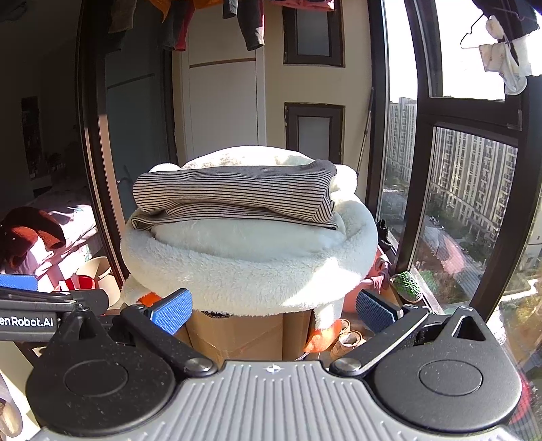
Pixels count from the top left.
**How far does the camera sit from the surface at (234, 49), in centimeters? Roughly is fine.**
Somewhere near 147 centimeters.

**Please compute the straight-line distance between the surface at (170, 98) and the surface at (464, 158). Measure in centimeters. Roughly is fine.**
About 191 centimeters, straight-line.

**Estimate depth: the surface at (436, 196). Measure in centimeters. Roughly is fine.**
Somewhere near 108 centimeters.

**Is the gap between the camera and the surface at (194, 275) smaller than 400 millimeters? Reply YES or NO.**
YES

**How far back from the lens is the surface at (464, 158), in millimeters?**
Somewhere near 799 millimeters.

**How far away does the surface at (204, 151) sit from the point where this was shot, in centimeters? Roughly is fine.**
Roughly 182 centimeters from the viewpoint.

